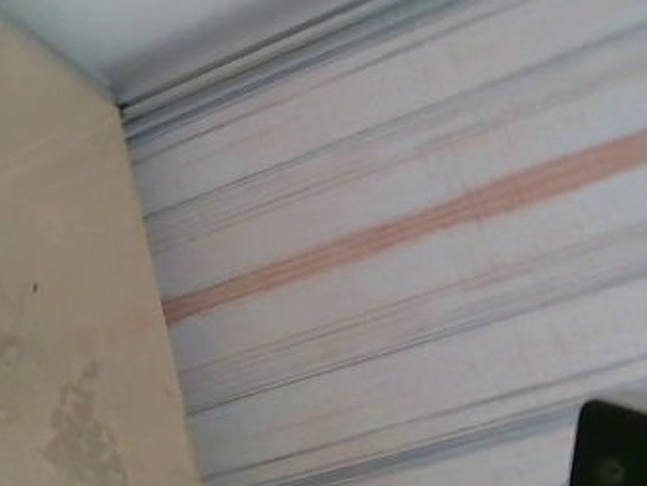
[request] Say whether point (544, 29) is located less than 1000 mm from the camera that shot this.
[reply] yes
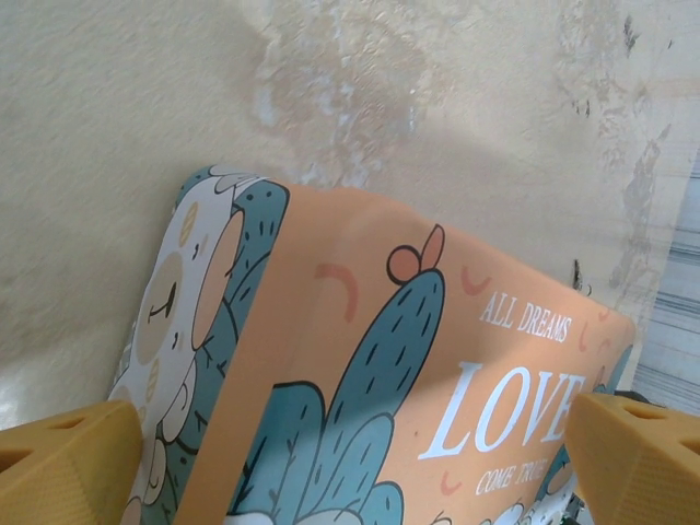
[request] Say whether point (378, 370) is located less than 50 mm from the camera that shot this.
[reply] no
